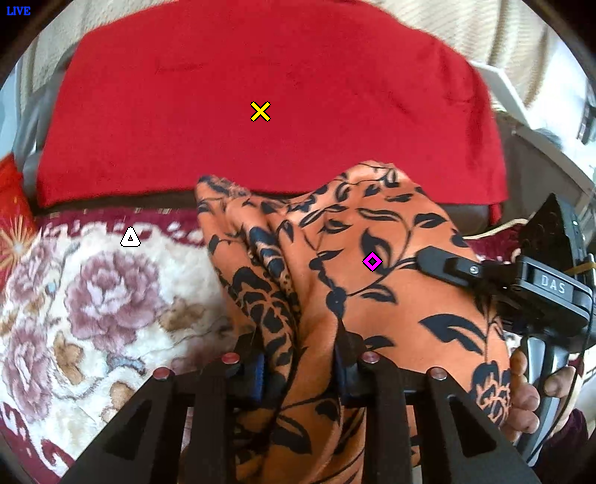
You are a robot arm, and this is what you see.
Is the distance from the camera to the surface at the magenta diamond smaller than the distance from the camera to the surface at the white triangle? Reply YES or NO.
YES
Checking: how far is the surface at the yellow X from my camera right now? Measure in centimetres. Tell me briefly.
Its depth is about 33.5 cm.
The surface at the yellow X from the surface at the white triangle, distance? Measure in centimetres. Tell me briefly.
That's roughly 29.3 cm.
